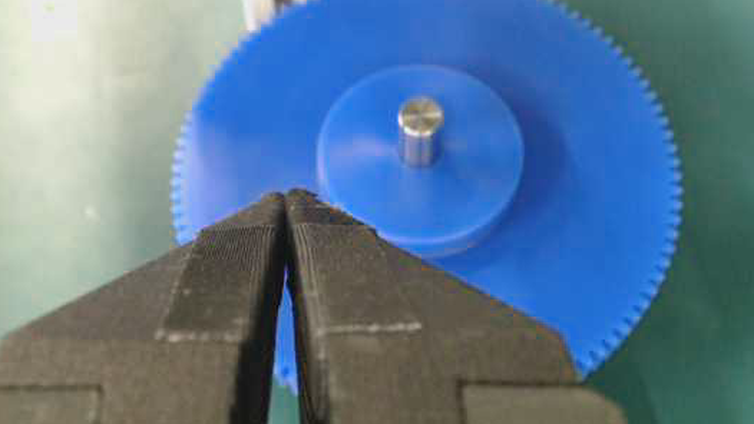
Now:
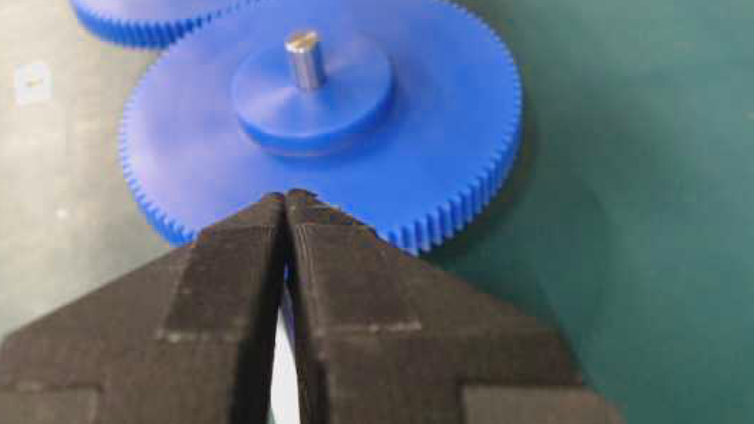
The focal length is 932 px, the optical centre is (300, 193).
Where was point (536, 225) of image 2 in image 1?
[659, 330]
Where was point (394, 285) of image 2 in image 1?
on the gripper
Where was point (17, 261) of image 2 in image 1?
[37, 271]
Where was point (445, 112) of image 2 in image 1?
[586, 219]
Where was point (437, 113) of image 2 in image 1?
[576, 220]
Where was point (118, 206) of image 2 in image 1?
[157, 212]
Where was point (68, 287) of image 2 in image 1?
hidden
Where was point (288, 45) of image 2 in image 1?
[401, 118]
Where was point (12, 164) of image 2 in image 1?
[31, 124]
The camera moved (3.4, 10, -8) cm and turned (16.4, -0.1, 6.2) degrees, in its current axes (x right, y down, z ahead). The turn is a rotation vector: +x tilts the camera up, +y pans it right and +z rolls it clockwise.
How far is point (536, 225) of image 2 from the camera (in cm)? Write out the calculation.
Same point in image 1: (659, 330)
Lens distortion: small
Without the rotation = (659, 330) rotated by (-16.4, 0.1, -6.2) degrees = (720, 577)
Shift in y = 577 - 225 = 352 px
Pixels from centre = 577 - 193 = 384 px
Depth = (focal length × move down - pixels from centre × move ahead) / shift = (932 × 10 - 384 × (-8)) / 352 = (9320 - (-3072)) / 352 = 12392 / 352 = 35.2 cm
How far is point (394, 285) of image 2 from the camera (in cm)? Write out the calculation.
Same point in image 1: it moves with the camera, so can't triangulate
Depth ≈ 10.5 cm
